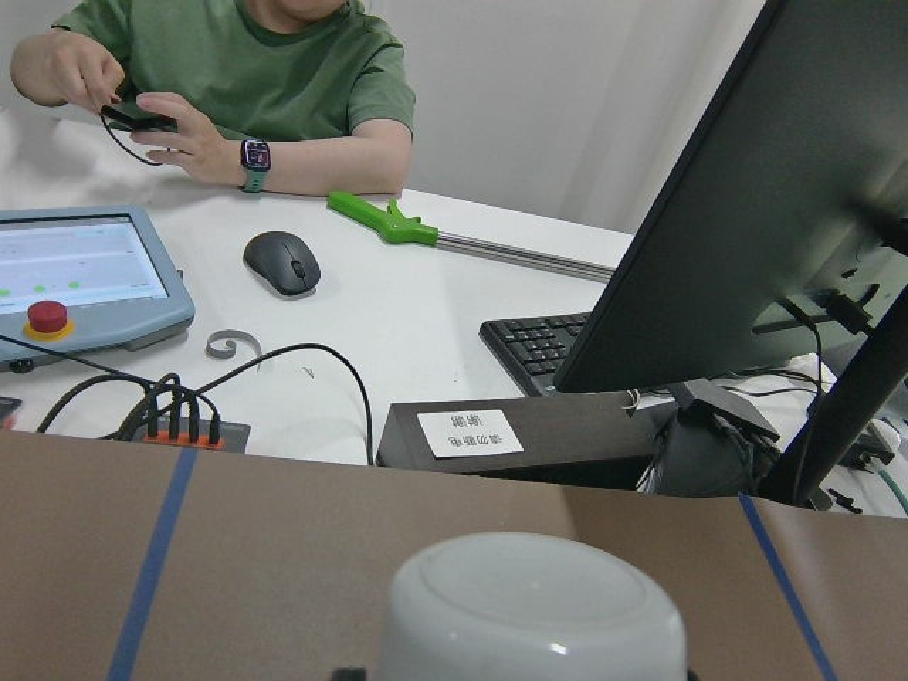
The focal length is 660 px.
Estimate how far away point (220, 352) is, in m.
0.632
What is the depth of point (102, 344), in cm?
57.0
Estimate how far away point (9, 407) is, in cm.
49.9
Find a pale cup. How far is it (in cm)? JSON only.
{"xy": [538, 607], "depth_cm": 18.0}
